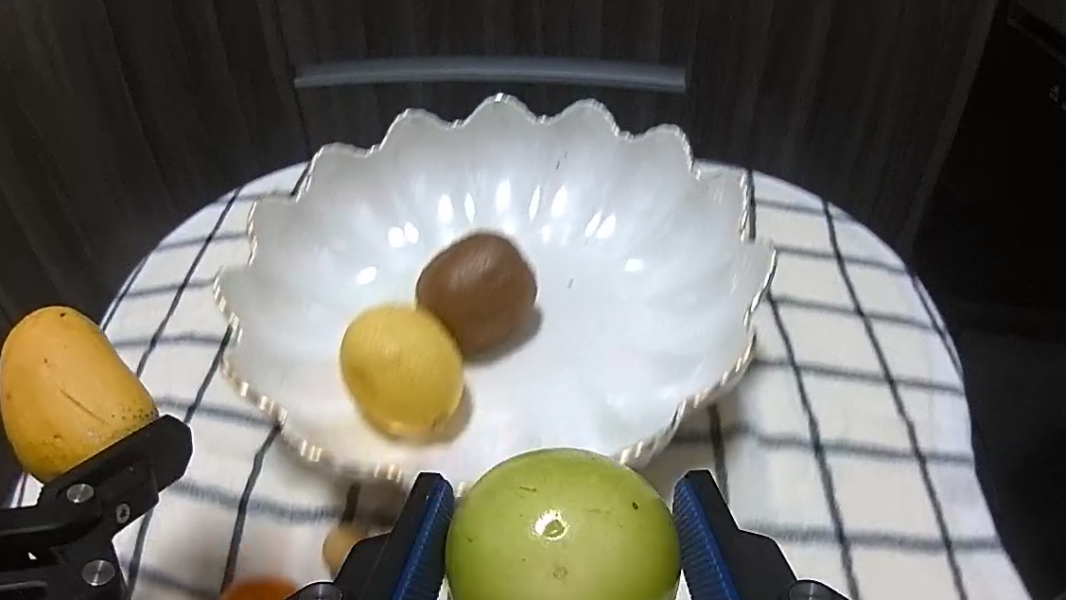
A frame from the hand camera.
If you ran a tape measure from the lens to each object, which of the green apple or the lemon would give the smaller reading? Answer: the green apple
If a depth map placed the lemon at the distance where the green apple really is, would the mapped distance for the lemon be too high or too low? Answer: too low
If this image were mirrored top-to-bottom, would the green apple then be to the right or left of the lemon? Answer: right
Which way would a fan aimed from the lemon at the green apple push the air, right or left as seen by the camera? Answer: right
